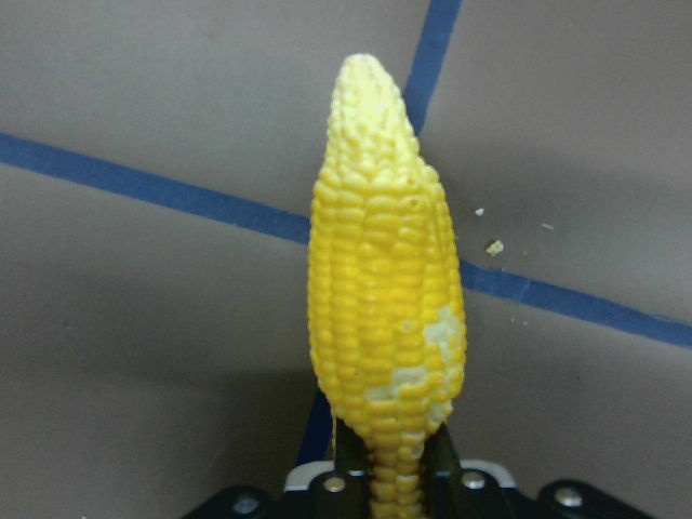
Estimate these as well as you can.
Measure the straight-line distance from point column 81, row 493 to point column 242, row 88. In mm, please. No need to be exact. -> 166 millimeters
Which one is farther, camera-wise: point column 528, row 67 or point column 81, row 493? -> Point column 81, row 493
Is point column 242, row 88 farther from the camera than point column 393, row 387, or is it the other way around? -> Point column 242, row 88
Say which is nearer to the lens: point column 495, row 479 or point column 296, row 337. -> Point column 495, row 479
